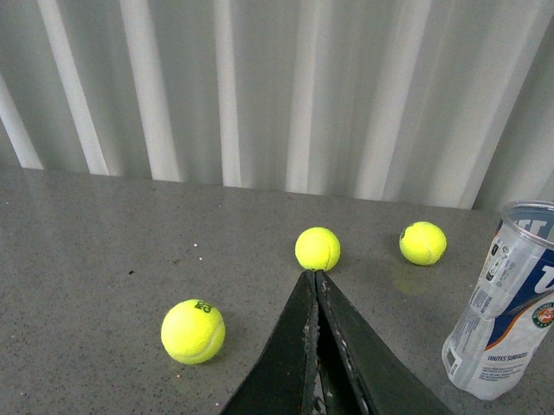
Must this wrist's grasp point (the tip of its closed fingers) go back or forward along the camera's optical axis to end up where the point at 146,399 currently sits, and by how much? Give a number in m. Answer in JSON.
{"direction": "forward", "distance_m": 0.242}

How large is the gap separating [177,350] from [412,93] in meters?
0.555

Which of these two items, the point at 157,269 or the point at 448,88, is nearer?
the point at 157,269

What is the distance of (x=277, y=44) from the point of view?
1.966ft

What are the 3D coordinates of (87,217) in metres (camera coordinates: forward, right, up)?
(0.616, -0.339, -0.009)

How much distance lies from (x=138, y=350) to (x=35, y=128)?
59.5cm

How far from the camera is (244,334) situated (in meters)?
0.418

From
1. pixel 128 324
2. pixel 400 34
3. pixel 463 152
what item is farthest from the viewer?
pixel 463 152

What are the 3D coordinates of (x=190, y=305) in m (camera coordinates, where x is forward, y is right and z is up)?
(0.371, -0.093, -0.100)

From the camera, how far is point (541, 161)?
2.104ft

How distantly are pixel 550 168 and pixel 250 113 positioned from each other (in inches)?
22.54

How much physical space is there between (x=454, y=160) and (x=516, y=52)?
0.201m

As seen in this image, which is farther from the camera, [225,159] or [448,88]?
[225,159]

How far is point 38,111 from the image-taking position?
28.20 inches

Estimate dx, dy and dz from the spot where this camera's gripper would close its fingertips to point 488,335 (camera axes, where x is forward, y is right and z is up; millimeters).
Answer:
(220, 191, -95)

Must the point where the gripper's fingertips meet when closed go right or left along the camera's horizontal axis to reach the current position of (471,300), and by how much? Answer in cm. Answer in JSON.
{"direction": "right", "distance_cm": 17.7}

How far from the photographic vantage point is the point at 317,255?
48.9 centimetres

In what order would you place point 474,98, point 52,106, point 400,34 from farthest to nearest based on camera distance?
point 52,106, point 474,98, point 400,34

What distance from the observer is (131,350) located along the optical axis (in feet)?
1.279

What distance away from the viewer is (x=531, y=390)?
0.378m

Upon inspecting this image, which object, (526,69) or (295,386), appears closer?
(295,386)

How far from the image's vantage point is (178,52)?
620 millimetres

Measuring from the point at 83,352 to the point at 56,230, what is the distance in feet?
0.914

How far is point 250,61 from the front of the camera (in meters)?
0.609

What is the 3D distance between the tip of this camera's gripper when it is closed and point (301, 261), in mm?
408

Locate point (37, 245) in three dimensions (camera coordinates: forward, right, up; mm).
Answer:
(542, -379, -52)

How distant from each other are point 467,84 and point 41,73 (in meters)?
0.804
